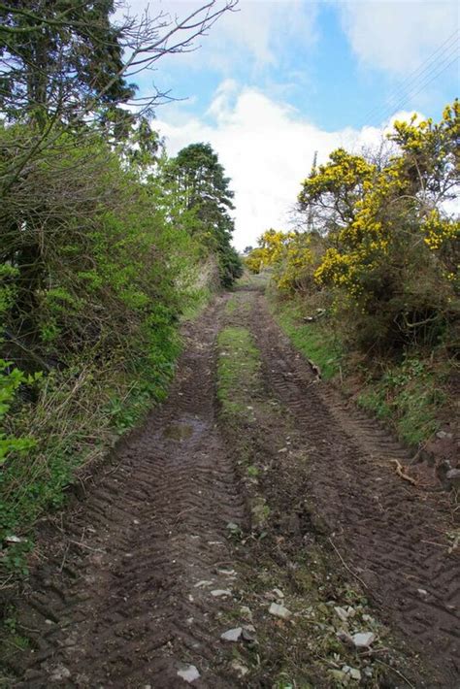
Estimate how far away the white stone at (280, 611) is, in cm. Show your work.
Endpoints: (269, 607), (290, 615)
Physical size ≈ 16.5 cm
Apparent size = √((290 − 269)² + (615 − 607)²) = 22 px
Focal length ≈ 440 px
Distance = focal length × physical size / apparent size = 440 × 16.5 / 22 = 330.0 cm
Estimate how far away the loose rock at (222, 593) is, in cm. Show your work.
Endpoints: (210, 593), (231, 592)
Physical size ≈ 15.7 cm
Apparent size = √((231 − 210)² + (593 − 592)²) = 21 px
Distance = focal length × physical size / apparent size = 440 × 15.7 / 21 = 329.0 cm
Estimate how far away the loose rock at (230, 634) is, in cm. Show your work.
Endpoints: (220, 636), (242, 632)
Physical size ≈ 14.3 cm
Apparent size = √((242 − 220)² + (636 − 632)²) = 22 px
Distance = focal length × physical size / apparent size = 440 × 14.3 / 22 = 286.0 cm
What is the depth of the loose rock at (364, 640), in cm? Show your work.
Endpoints: (351, 639), (375, 639)
Physical size ≈ 15.8 cm
Apparent size = 375 − 351 = 24 px
Distance = focal length × physical size / apparent size = 440 × 15.8 / 24 = 289.7 cm
